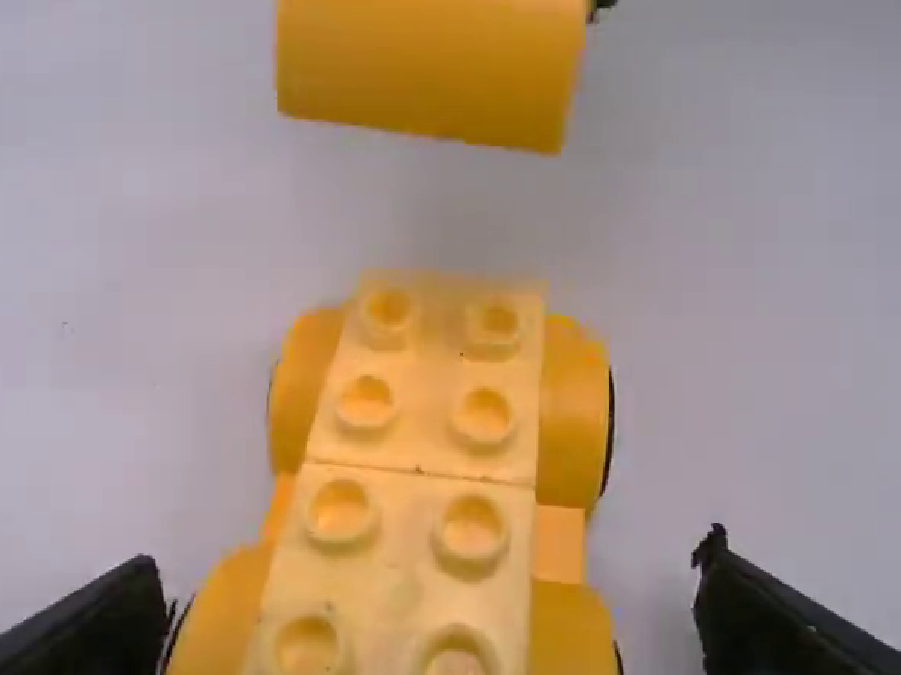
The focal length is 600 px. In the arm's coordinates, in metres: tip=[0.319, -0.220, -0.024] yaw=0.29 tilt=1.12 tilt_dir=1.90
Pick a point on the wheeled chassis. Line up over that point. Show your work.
Wheeled chassis: at (424, 473)
Going straight down, the gripper lands at: (430, 586)
Error right in the picture ≈ 0.002 m
Error up in the picture ≈ 0.007 m
Picture right, in the arm's axes = (cos(yaw), sin(yaw)) = (cos(0.29), sin(0.29)) = (0.958, 0.286)
Picture up, in the arm's axes = (-sin(yaw), cos(yaw)) = (-0.286, 0.958)
Move = error right × picture right + error up × picture up = 0.002 × (0.958, 0.286) + 0.007 × (-0.286, 0.958) = (0.000, 0.007) m
Goal = tip + move = (0.319, -0.220) + (0.000, 0.007) = (0.319, -0.213) m
Distance to move = √(0.000² + 0.007²) = 0.007 m
Lined up already (within 0.02 m)? 0.007 < 0.02, so yes
